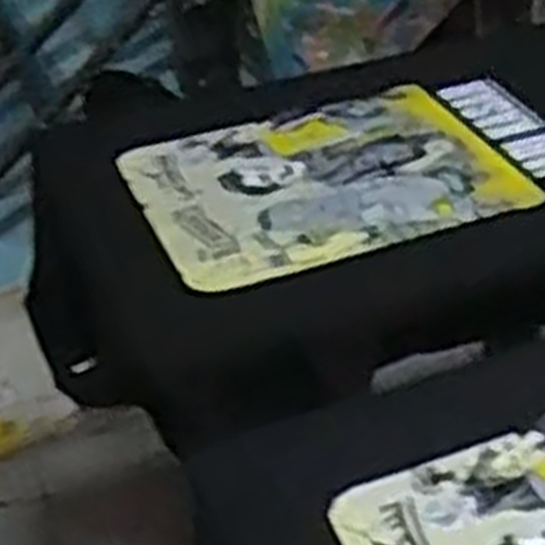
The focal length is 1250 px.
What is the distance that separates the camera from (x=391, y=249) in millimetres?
1006

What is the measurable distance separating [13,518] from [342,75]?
1.08 m

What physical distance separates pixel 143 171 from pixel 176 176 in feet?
0.10

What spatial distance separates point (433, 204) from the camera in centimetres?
104.2

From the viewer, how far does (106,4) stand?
2040 millimetres

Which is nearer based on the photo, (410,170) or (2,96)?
(410,170)

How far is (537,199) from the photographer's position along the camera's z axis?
1033mm

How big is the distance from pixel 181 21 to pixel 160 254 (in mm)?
1042

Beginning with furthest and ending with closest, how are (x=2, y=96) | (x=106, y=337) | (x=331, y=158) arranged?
(x=2, y=96)
(x=331, y=158)
(x=106, y=337)

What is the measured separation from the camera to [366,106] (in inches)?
47.19

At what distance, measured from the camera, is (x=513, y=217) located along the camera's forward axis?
103.4 centimetres

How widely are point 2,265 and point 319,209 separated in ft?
3.70

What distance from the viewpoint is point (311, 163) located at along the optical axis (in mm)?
1094

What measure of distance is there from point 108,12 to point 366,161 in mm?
1051

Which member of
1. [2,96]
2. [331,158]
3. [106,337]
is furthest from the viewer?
[2,96]

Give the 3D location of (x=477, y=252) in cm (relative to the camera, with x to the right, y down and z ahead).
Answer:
(16.9, -1.6, 102.0)

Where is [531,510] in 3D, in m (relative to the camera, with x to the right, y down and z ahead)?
(0.158, 0.145, 0.763)

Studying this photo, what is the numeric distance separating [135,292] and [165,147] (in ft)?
0.57

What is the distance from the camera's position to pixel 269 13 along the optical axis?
1919 mm

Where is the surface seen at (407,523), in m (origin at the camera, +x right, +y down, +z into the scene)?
(0.082, 0.151, 0.760)

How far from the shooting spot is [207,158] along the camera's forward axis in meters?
1.14
